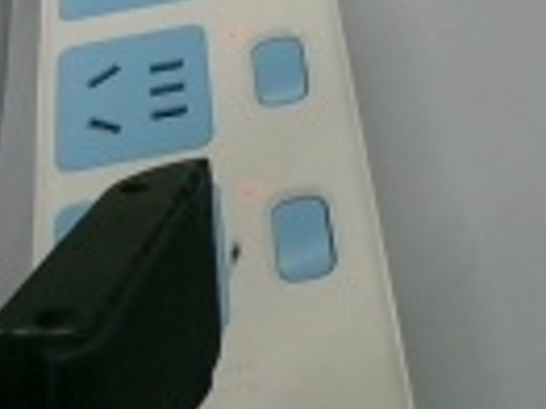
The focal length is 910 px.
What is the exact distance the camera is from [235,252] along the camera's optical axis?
18.5 centimetres

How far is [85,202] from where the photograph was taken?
0.195m

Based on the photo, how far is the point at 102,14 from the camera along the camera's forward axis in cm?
22.0

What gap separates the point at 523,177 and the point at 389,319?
0.201 feet

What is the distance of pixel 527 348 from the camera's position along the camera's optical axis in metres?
0.194

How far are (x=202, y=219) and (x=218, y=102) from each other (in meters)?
0.108

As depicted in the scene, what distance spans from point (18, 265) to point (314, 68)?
8.5 centimetres

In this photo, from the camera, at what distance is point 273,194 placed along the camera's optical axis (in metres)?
0.190

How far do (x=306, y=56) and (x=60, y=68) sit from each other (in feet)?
0.185

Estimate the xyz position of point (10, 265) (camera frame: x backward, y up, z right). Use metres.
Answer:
(-0.227, -0.014, -0.061)

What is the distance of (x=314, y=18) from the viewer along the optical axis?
0.211 metres

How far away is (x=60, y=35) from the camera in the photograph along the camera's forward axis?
0.220 metres

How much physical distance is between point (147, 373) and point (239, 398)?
3.60 inches

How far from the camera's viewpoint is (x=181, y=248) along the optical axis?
9.1 centimetres

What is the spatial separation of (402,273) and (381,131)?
39 millimetres

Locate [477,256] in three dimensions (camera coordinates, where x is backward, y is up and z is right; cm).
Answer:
(-20.6, -1.2, 4.8)

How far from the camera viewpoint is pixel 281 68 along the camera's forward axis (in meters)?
0.204

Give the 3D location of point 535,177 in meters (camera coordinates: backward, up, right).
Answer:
(-0.213, 0.007, 0.064)
